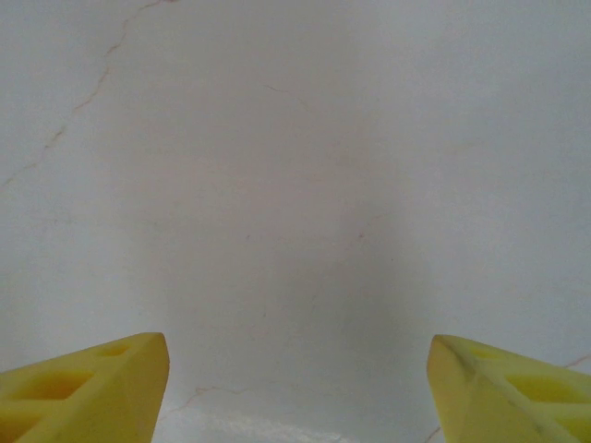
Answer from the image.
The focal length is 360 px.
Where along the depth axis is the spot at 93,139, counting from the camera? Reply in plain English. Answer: Estimated at 20.3 cm.
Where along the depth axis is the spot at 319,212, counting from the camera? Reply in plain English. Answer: Estimated at 17.8 cm.
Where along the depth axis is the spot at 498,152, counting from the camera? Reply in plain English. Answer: Estimated at 16.3 cm.
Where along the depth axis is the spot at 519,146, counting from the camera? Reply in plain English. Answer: Estimated at 16.2 cm.
